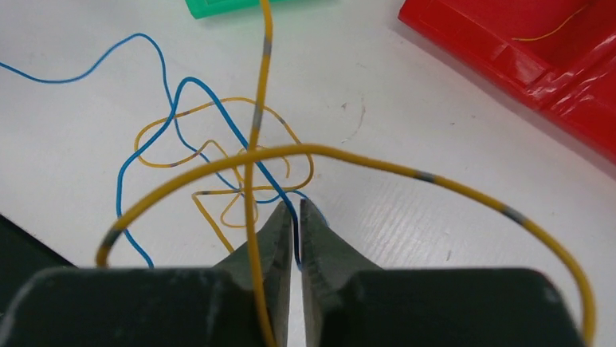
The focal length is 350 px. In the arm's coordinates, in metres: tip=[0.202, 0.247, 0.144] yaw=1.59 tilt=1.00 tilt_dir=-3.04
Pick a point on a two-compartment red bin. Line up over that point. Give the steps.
Two-compartment red bin: pixel (566, 72)
Going straight down, the gripper lands at: (319, 204)
Gap right in the image ~ 0.164 m
Gap up in the image ~ 0.083 m
Image right, in the arm's axes = (cos(yaw), sin(yaw)) = (cos(1.59), sin(1.59)) = (-0.019, 1.000)
Image up, in the arm's axes = (-sin(yaw), cos(yaw)) = (-1.000, -0.019)
Move = gap right * image right + gap up * image up = 0.164 * (-0.019, 1.000) + 0.083 * (-1.000, -0.019) = (-0.086, 0.162) m
Goal = tip + move = (0.202, 0.247) + (-0.086, 0.162) = (0.116, 0.409) m
Distance to move = sqrt((-0.086)**2 + 0.162**2) = 0.183 m
Already lined up (within 0.02 m)? 0.183 >= 0.02, so no
